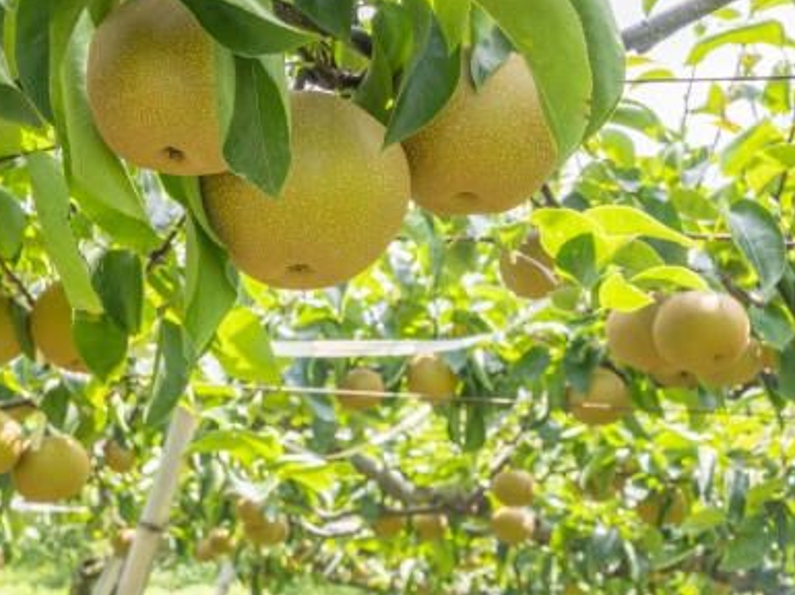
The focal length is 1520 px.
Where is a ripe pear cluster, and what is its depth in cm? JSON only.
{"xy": [325, 147], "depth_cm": 67.5}
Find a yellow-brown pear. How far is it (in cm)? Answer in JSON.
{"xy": [316, 201], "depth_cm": 67.6}
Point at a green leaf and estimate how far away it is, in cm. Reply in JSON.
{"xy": [515, 15], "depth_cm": 60.5}
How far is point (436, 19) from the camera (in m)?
0.657
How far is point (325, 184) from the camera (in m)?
0.671
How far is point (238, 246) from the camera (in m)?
0.706
